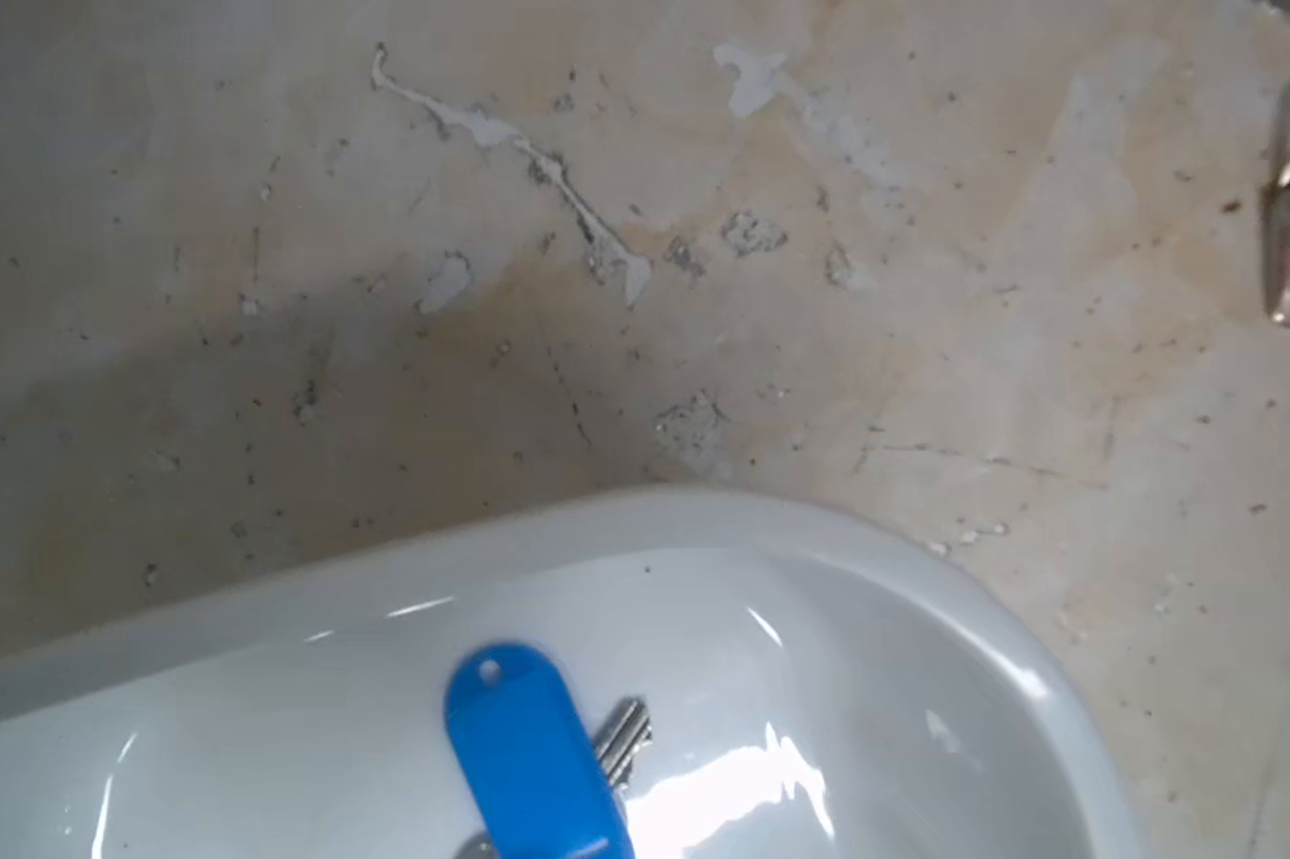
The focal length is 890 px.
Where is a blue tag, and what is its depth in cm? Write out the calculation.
Location: (542, 793)
Edge pixels: (480, 815), (598, 763)
Apparent span = sqrt((598 - 480)^2 + (815 - 763)^2) = 129 px
Real span ≈ 2.2 cm
Depth = focal length * real span / apparent span = 890 * 2.2 / 129 = 15.2 cm
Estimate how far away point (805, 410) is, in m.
0.151
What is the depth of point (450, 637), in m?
0.154
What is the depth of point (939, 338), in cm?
15.0
